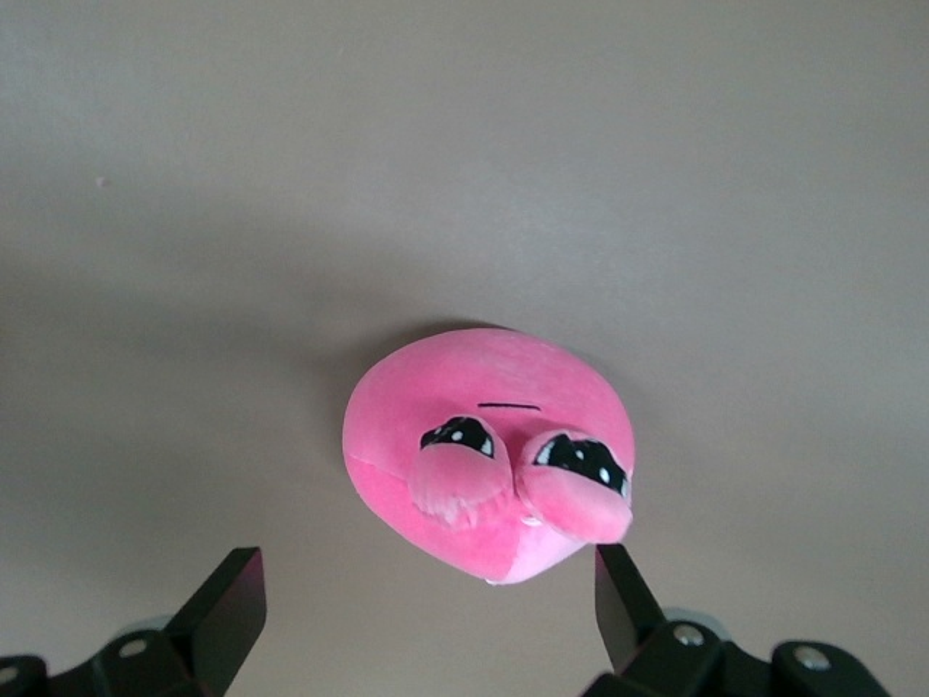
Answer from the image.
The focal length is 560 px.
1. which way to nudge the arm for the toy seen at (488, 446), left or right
Right.
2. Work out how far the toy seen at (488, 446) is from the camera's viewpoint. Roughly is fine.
10 in.
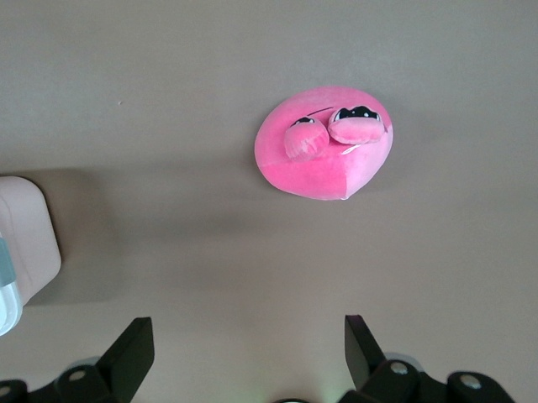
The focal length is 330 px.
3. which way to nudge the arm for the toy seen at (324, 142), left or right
Right.
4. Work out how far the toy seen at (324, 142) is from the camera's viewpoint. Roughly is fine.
13 in.
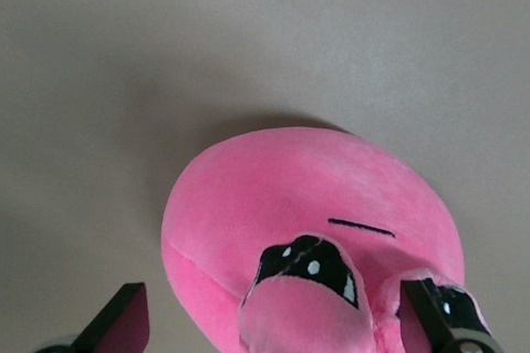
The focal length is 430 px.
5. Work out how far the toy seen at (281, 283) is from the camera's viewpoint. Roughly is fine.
6 in.
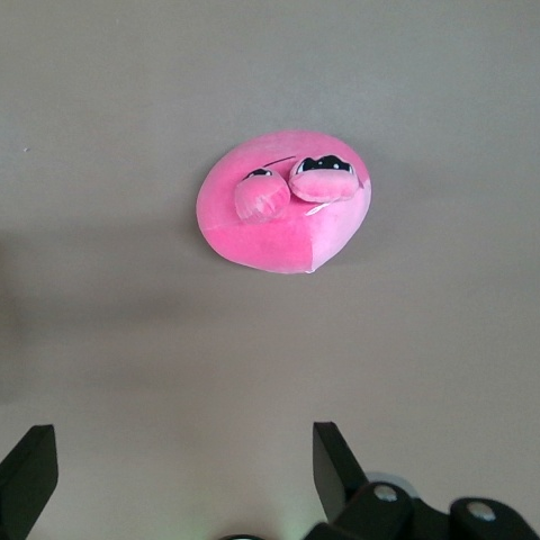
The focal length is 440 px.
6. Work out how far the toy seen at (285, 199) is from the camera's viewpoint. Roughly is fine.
14 in.
